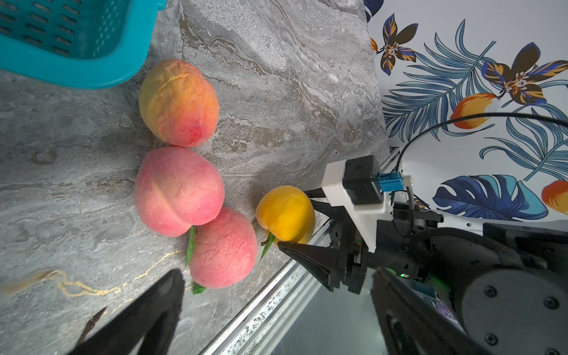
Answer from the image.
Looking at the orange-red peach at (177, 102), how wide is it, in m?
Something like 0.065 meters.
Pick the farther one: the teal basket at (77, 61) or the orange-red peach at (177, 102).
Farther: the orange-red peach
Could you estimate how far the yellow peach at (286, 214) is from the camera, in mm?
It's 246 millimeters away.
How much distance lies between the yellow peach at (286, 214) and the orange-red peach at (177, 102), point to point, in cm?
Somewhere around 16.1 centimeters.
